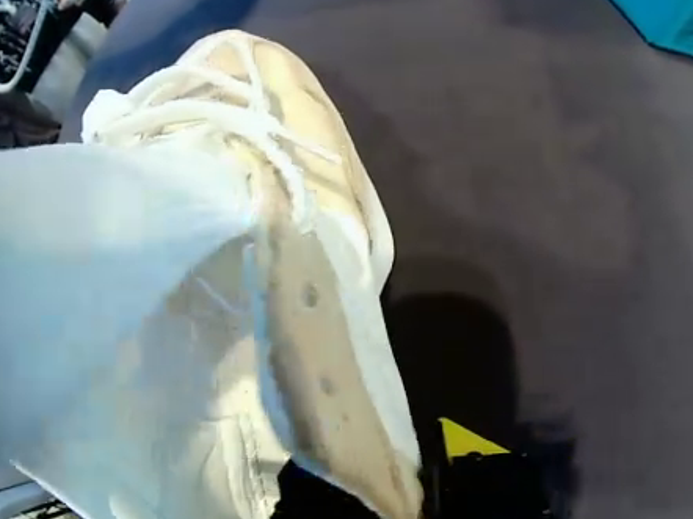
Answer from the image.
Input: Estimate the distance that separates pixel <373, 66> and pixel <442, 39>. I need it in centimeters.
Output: 4.9 centimeters
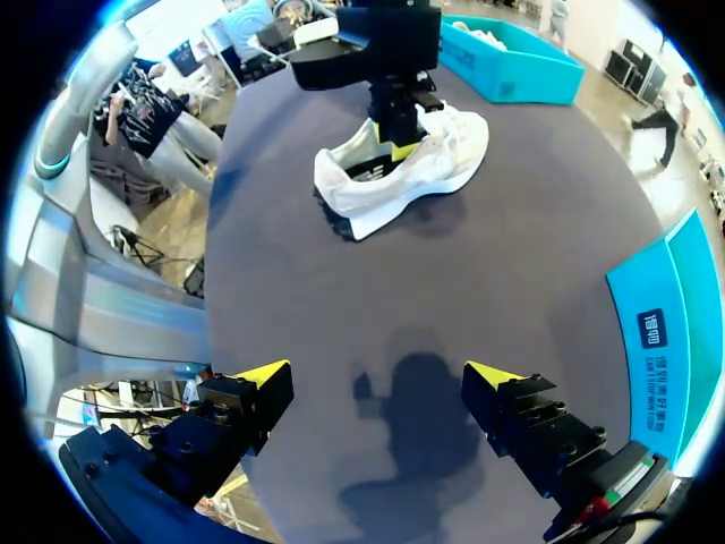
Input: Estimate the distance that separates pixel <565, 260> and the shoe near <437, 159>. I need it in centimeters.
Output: 23.2 centimeters
